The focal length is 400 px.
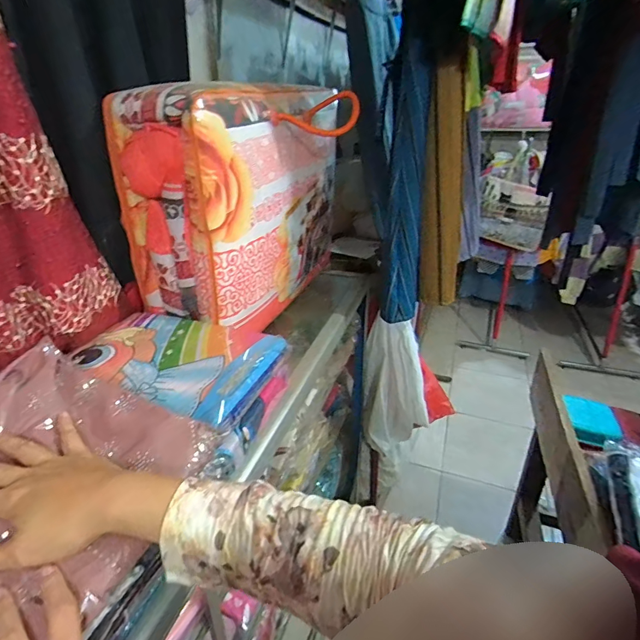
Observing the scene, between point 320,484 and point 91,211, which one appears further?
point 320,484

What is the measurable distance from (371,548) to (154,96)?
576 mm

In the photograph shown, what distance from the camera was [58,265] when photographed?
0.510 m

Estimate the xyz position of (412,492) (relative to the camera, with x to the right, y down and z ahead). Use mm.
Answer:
(393, 740, 1823)

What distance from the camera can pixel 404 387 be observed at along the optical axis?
1150 mm

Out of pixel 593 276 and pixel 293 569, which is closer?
pixel 293 569

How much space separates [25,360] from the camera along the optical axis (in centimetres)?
46.0

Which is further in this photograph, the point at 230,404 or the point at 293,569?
the point at 230,404

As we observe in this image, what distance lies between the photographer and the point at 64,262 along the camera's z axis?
0.515 meters

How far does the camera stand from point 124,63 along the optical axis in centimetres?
59.7

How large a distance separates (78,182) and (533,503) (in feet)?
5.494

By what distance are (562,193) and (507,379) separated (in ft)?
5.783

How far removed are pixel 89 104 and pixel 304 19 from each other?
44.14 inches

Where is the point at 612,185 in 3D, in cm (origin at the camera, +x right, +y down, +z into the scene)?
(49.0, -22.9, 69.2)

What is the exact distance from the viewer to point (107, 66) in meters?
0.576

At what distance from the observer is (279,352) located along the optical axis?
0.584 meters

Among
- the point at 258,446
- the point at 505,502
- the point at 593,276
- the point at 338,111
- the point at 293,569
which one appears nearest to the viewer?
the point at 293,569

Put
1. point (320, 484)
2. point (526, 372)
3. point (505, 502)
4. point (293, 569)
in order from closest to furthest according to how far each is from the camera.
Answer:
point (293, 569)
point (320, 484)
point (505, 502)
point (526, 372)

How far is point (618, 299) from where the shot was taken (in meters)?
2.437

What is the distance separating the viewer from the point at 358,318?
1.070m

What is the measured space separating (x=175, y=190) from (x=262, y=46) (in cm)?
87.8

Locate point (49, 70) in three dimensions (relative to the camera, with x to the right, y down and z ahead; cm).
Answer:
(-37.1, -34.2, 50.5)

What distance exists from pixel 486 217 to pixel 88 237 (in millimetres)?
2001
